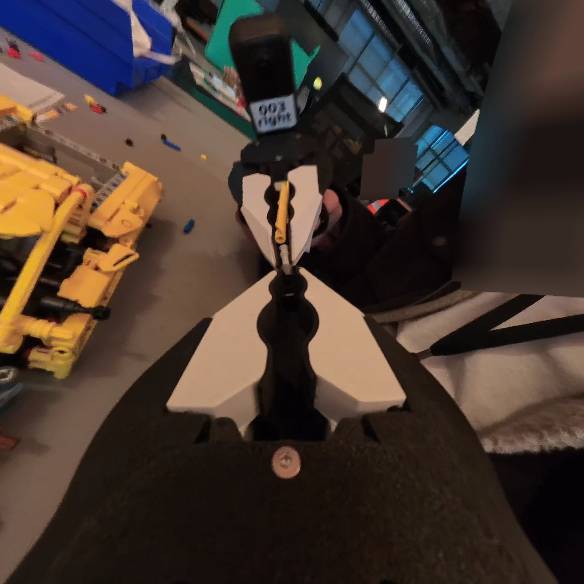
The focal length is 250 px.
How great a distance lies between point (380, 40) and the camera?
4920mm

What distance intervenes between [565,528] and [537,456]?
36 millimetres

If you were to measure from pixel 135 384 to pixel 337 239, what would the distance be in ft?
0.925

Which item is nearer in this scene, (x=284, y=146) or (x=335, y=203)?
(x=284, y=146)

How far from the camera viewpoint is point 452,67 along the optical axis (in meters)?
4.199

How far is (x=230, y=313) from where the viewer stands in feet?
0.317

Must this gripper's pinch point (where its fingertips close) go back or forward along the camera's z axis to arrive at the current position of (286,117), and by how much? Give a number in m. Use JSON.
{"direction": "forward", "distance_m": 0.074}

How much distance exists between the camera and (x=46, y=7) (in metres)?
0.280

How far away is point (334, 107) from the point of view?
1166 millimetres

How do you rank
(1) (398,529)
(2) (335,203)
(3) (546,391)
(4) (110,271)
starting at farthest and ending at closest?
(2) (335,203)
(3) (546,391)
(4) (110,271)
(1) (398,529)

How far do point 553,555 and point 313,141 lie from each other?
338mm

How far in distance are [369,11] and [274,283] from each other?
6.883 meters

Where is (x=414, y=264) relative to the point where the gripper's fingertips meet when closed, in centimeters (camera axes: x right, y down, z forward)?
(15.3, -2.0, 15.3)

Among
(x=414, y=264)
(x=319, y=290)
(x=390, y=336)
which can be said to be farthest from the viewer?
(x=414, y=264)

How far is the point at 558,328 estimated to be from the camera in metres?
0.203

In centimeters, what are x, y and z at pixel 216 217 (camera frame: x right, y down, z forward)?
(-9.7, -9.6, 31.5)

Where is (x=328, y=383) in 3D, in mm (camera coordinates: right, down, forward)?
(10, 26, 70)

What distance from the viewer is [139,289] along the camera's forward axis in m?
0.187

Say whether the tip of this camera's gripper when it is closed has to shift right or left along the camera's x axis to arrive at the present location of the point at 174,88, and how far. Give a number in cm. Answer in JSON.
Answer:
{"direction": "left", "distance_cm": 25.7}

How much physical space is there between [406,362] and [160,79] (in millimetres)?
711

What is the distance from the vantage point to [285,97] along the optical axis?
0.687ft

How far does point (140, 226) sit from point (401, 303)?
27.9 centimetres

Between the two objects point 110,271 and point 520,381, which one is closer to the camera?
point 110,271

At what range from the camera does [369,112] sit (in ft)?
3.611

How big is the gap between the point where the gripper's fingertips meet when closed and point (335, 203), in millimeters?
154

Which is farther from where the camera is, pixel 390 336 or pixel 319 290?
pixel 319 290

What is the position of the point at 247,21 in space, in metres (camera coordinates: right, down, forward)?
(-0.031, -0.187, 0.170)
